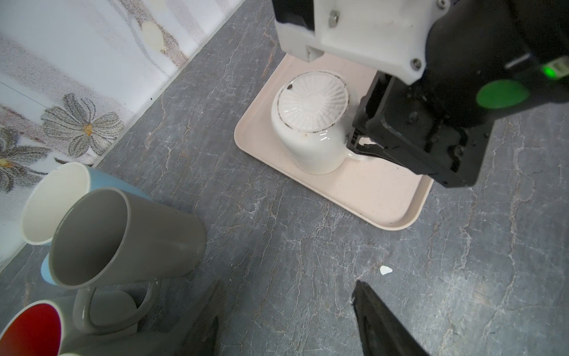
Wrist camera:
> If you push the grey mug sideways from its right side, as seen from the camera, does it move toward the gripper or away from the gripper?
A. away from the gripper B. toward the gripper
A
> If the grey mug were shoved to the right across the picture, would it head toward the middle or the edge?
A. the middle B. the edge
A
